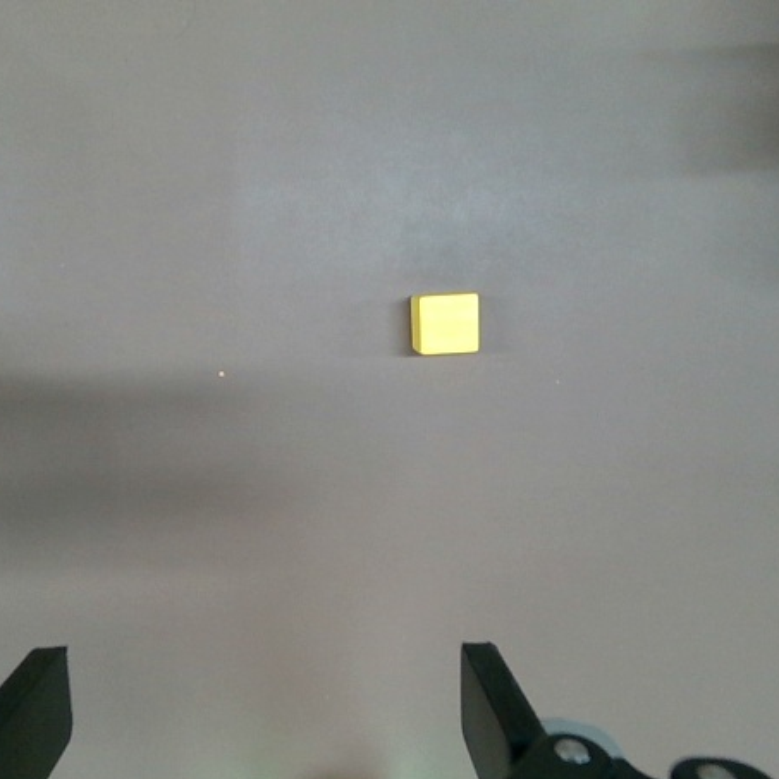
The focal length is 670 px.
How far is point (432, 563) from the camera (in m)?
0.651
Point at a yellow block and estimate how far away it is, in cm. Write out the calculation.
Pixel: (446, 318)
Edge pixels: (411, 325), (478, 322)
Apparent span = sqrt((478 - 411)**2 + (325 - 322)**2) = 67 px
True span ~ 5.6 cm
Depth = focal length * true span / apparent span = 670 * 5.6 / 67 = 56.0 cm
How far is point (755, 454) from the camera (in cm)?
62.8
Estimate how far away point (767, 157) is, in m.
0.576
